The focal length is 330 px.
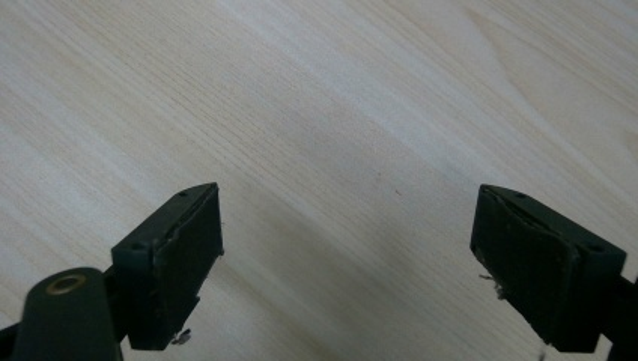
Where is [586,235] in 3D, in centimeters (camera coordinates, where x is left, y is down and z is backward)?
(-5.4, 1.1, -6.5)

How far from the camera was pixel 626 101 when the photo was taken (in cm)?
14.4

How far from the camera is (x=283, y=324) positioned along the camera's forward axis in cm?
12.3

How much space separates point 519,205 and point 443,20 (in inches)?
4.05

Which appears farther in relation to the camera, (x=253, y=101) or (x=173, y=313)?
(x=253, y=101)

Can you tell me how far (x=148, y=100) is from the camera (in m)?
0.133

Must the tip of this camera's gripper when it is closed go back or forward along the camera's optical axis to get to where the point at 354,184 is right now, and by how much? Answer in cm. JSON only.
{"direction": "forward", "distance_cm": 2.0}

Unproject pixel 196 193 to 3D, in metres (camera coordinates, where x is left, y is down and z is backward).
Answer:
(0.032, 0.003, -0.085)

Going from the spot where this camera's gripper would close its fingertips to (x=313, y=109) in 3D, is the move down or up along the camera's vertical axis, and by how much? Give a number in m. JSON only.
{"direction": "up", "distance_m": 0.036}

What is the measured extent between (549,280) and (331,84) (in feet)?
0.337

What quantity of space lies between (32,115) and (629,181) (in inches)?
9.78

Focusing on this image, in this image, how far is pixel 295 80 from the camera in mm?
137

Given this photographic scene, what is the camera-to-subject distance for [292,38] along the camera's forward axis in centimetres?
14.0

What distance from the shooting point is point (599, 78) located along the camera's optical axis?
14.5 centimetres

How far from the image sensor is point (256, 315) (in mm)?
123

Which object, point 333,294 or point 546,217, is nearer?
point 546,217

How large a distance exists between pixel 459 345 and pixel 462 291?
0.020 m

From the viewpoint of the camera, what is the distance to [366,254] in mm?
128

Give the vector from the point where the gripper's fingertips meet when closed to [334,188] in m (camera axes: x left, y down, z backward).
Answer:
(0.002, -0.003, -0.019)

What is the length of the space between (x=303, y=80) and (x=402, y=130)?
4.6 centimetres

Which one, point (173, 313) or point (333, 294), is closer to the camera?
point (173, 313)

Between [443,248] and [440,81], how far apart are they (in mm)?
71

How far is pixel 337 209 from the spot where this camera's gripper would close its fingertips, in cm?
1.9

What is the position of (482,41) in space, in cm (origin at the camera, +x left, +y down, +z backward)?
(-7.3, -6.2, -14.5)

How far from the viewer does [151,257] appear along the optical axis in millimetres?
62
